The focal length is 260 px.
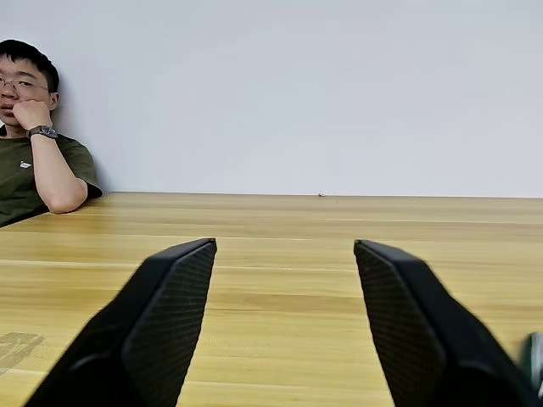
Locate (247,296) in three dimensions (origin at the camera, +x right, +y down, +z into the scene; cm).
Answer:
(-3.5, 9.2, 31.0)

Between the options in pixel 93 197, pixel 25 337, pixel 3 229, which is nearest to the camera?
pixel 25 337

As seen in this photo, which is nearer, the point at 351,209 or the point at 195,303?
the point at 195,303

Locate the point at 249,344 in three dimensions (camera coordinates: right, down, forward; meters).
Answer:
(-0.026, 0.118, 0.243)

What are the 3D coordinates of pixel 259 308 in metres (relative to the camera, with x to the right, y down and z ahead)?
(-0.019, 0.100, 0.290)

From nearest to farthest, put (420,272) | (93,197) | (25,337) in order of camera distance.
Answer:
(420,272)
(25,337)
(93,197)

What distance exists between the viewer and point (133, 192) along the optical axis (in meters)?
0.764

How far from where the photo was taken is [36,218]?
1.869ft

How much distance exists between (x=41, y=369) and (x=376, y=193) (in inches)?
28.46

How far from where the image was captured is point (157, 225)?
1.730 ft

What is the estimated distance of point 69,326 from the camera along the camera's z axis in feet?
0.851

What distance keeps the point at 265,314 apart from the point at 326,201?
1.564 feet

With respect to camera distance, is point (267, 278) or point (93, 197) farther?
point (93, 197)

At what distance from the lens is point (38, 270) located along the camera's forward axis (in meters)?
0.352

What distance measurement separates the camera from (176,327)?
7.0cm

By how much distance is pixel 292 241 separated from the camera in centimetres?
46.0

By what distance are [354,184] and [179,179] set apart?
0.495 metres

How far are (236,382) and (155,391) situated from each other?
6.80 inches

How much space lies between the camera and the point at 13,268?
352 millimetres

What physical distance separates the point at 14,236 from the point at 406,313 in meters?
0.652

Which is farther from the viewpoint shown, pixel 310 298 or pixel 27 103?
pixel 27 103

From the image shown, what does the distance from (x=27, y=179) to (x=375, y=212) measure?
2.767 ft

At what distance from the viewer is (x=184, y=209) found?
0.635 metres
